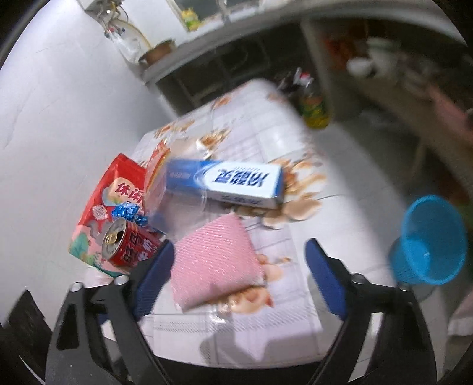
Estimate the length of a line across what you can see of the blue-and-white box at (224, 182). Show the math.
True span ≈ 5.3 cm
Endpoints: (223, 202), (227, 161)
Apparent span = √((227 − 223)² + (202 − 161)²) = 41 px
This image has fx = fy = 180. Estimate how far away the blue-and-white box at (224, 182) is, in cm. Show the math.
Depth = focal length × true span ÷ apparent span = 180 × 5.3 ÷ 41 = 23.3 cm
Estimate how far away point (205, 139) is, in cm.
43.1
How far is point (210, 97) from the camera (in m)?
1.456
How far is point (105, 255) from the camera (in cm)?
15.9
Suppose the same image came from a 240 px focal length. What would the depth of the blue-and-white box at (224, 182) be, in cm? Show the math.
Depth = focal length × true span ÷ apparent span = 240 × 5.3 ÷ 41 = 31.0 cm
